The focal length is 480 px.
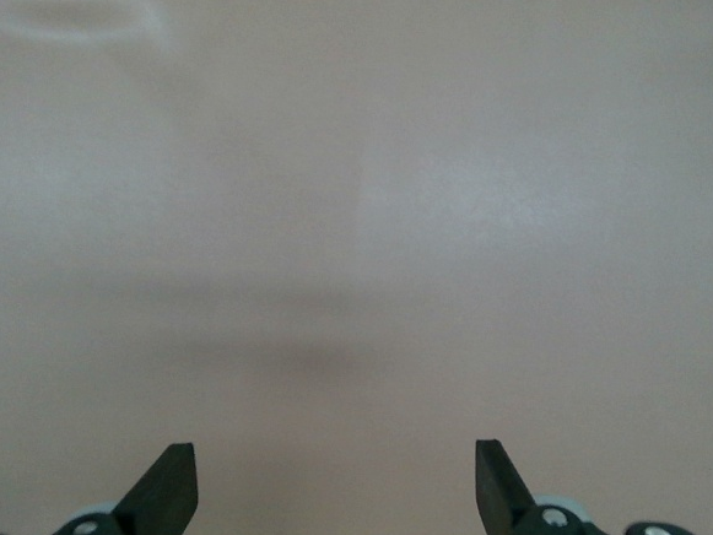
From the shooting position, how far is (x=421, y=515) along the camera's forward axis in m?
0.652

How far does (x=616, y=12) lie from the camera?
587 mm

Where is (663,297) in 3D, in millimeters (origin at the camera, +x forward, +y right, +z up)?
(600, 398, -39)

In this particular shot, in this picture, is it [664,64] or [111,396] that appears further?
[111,396]

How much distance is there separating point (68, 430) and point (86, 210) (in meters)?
0.324

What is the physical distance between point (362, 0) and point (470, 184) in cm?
28.0

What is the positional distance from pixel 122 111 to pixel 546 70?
1.895 ft

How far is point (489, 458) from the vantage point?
141mm

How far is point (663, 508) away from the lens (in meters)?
0.609

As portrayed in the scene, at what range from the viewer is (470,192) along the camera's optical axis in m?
0.623

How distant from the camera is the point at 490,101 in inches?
24.09

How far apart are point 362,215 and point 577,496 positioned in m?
0.480

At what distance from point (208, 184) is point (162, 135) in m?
0.095

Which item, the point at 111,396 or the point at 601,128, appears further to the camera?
the point at 111,396

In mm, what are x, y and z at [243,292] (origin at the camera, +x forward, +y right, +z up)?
(669, -158, -35)

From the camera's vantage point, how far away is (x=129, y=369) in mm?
692

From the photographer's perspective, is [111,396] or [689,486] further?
[111,396]

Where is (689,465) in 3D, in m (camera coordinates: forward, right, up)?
(0.600, 0.435, -0.260)

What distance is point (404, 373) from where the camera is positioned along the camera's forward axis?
0.648 m

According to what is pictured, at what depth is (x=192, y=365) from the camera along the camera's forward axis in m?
0.683

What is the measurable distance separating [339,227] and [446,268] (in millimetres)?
154
